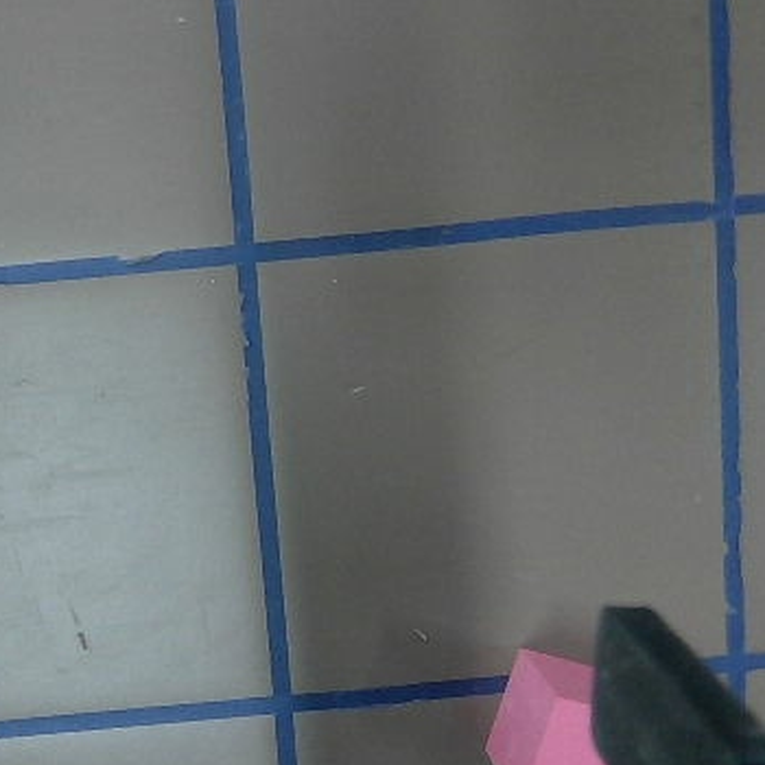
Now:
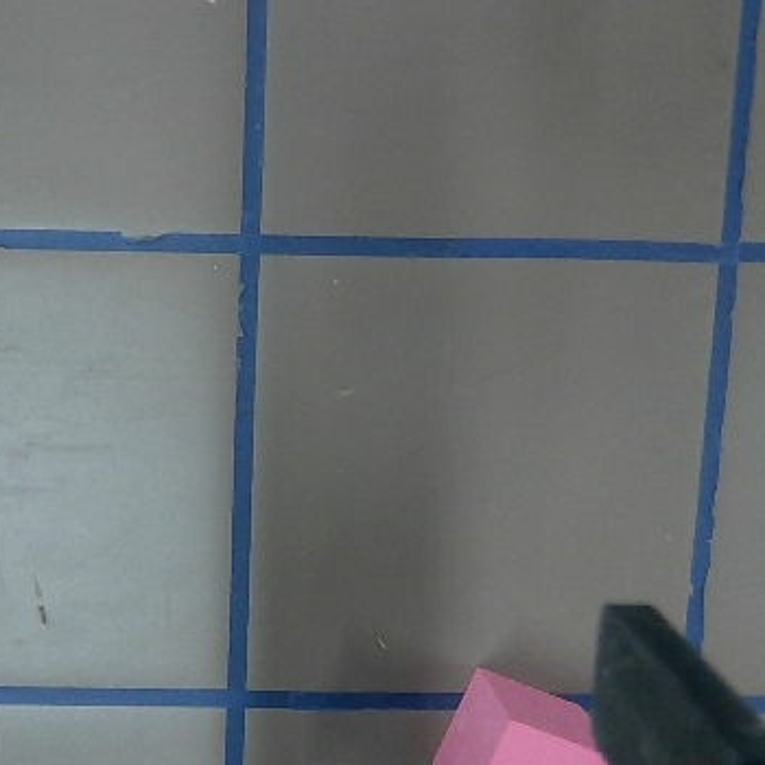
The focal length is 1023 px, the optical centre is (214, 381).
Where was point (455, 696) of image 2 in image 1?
[501, 679]
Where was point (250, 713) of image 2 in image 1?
[298, 717]
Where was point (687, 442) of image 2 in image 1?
[704, 402]
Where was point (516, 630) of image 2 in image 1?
[554, 607]
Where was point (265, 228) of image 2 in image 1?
[258, 236]
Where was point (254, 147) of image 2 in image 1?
[239, 158]
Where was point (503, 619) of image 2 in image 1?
[540, 598]
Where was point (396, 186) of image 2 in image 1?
[384, 181]
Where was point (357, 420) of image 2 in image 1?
[371, 416]
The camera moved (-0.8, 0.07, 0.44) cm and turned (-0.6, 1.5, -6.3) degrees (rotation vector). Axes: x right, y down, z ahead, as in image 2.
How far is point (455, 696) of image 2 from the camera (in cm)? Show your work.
Match in image 1: (501, 679)
Lens distortion: small
With the camera's turn undone = (501, 679) rotated by (0.6, -1.5, 6.3) degrees = (438, 693)
Shift in x = 438 − 455 = -17 px
Pixels from centre = 438 − 214 = 224 px
Depth = (focal length × move right − pixels from centre × move ahead) / shift = (1023 × (-0.8) − 224 × 0.44) / (-17) = (-818.4 − 98.56) / (-17) = -916.96 / (-17) = 53.9 cm
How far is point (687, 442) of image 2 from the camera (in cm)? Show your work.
Match in image 1: (704, 402)
Lens distortion: small
With the camera's turn undone = (704, 402) rotated by (0.6, -1.5, 6.3) degrees = (667, 443)
Shift in x = 667 − 687 = -20 px
Pixels from centre = 667 − 214 = 453 px
Depth = (focal length × move right − pixels from centre × move ahead) / shift = (1023 × (-0.8) − 453 × 0.44) / (-20) = (-818.4 − 199.32) / (-20) = -1017.72 / (-20) = 50.9 cm
